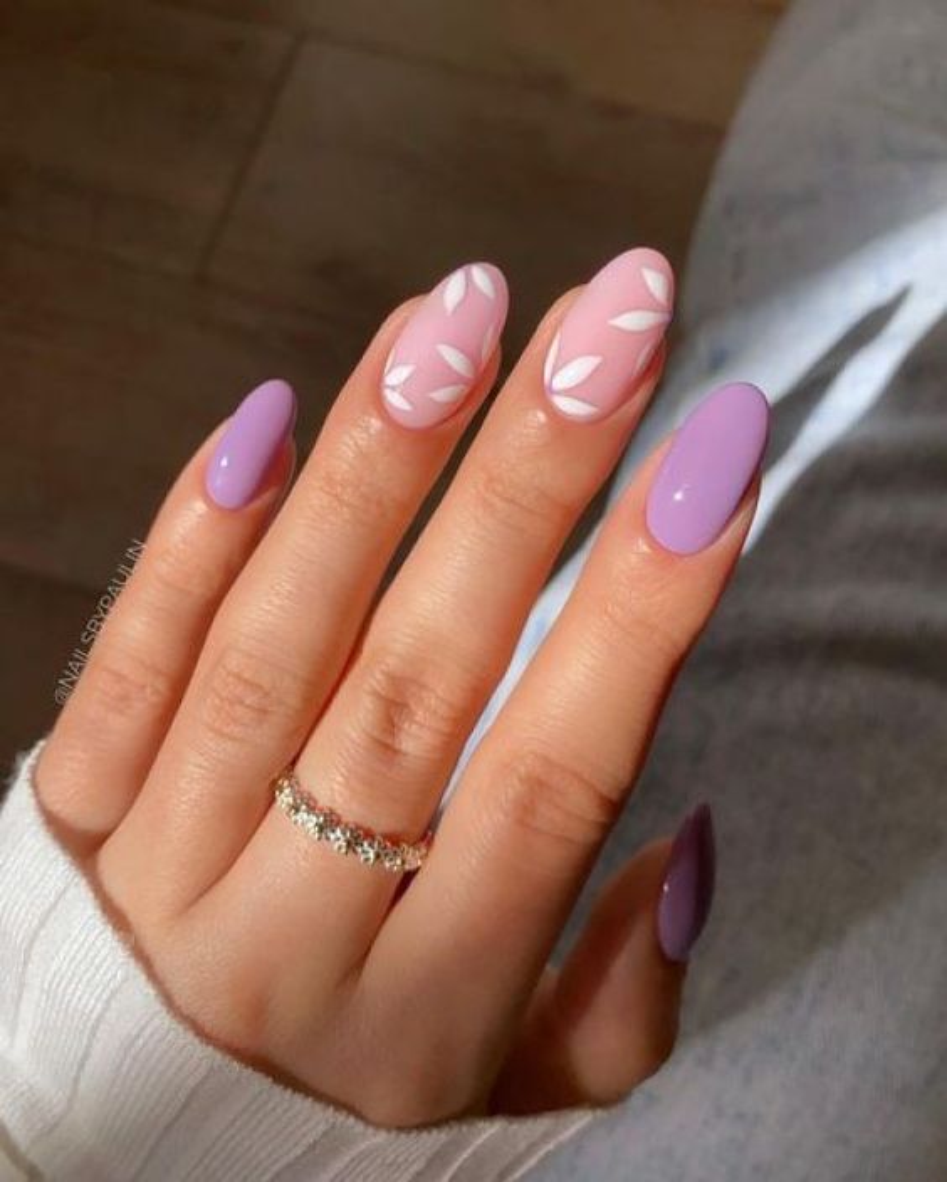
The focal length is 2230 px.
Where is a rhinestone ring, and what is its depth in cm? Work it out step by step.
Pixel: (346, 830)
Opposite edges: (274, 793), (418, 865)
Size in the image = sqrt((418 - 274)**2 + (865 - 793)**2) = 161 px
Real size ~ 1.9 cm
Distance = focal length * real size / size in the image = 2230 * 1.9 / 161 = 26.3 cm
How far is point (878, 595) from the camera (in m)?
0.303
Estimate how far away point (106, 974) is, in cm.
25.9
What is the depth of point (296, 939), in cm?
25.9
